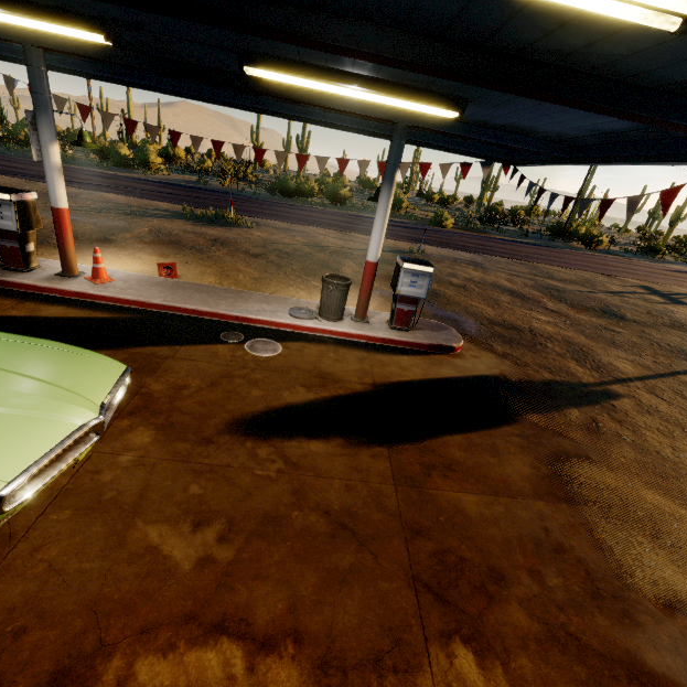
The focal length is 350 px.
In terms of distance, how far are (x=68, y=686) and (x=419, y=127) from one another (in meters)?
8.07

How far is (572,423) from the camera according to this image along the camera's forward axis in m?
6.20

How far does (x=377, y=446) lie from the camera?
186 inches

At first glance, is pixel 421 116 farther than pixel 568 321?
No

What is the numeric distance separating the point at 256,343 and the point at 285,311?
1.36 m

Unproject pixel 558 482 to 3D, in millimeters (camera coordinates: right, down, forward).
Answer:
(2867, 1853, 4755)

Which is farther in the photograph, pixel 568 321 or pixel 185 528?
pixel 568 321

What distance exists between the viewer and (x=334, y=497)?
386 cm

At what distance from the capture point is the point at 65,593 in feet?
8.67

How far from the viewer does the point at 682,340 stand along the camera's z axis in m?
11.2

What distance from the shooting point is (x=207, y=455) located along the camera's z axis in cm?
405

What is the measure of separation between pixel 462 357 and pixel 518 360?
4.95ft

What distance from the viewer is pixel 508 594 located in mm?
3266

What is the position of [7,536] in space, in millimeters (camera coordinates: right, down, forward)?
(-2813, 1610, 2917)

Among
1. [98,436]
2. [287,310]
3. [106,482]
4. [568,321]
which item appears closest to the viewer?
[98,436]

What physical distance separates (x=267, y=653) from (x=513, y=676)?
6.16 feet

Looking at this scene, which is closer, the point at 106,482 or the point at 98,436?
the point at 98,436

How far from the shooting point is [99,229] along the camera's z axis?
11.3m

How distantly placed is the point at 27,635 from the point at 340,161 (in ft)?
30.1

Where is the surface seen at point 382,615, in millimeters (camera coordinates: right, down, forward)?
(314, 2241, 2916)

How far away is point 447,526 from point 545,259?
1996 cm

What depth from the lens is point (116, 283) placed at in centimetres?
745

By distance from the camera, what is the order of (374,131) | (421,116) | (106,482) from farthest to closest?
(374,131) → (421,116) → (106,482)
